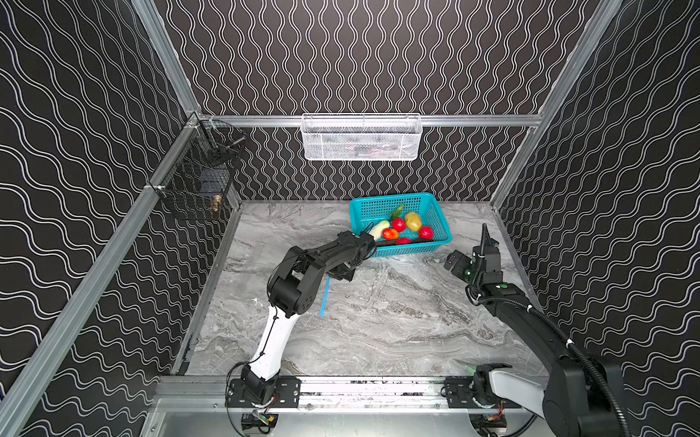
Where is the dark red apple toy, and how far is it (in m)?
(399, 225), 1.083 m
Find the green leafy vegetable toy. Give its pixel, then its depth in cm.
(396, 214), 111.6 cm
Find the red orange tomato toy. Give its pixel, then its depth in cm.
(389, 233), 104.9 cm
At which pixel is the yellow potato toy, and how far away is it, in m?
(412, 221), 1.103 m
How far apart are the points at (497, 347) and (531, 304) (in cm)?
38.2
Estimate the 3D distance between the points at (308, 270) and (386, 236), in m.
0.520
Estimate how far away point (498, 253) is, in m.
0.657
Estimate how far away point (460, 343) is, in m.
0.850
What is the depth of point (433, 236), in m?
1.067
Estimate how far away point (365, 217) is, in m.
1.149
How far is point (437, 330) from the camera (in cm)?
87.5
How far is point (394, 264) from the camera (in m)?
1.029
